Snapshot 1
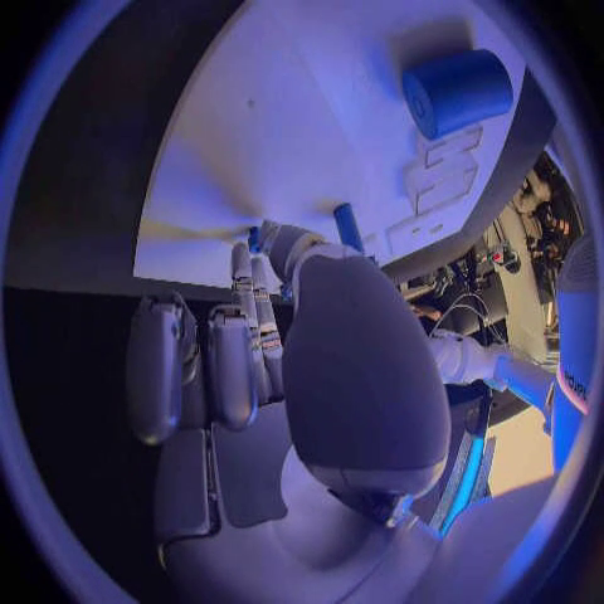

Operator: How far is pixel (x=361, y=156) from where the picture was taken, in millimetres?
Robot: 98
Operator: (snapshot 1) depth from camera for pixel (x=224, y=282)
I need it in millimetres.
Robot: 228
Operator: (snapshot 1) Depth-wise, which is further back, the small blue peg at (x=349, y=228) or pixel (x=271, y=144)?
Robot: small blue peg at (x=349, y=228)
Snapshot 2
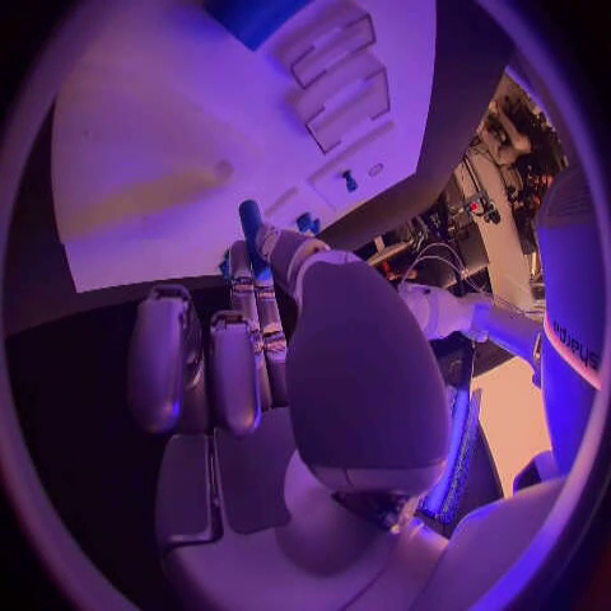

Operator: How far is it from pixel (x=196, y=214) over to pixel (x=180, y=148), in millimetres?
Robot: 72
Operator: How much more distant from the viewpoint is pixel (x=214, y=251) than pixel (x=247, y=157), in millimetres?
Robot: 109
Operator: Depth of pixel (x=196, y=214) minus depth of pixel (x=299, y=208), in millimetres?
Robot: -78
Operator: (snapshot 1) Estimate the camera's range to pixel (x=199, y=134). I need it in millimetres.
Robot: 61
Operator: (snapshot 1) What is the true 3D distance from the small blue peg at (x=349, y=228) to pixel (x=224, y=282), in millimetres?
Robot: 180
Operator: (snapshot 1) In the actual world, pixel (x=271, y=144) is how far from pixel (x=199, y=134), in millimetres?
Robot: 40
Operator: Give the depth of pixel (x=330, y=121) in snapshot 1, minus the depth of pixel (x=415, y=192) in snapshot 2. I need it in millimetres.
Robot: -265
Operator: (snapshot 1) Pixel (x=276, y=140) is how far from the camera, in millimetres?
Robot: 79
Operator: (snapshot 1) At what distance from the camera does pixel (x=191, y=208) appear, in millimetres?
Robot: 100
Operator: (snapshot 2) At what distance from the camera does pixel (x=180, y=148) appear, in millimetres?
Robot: 81
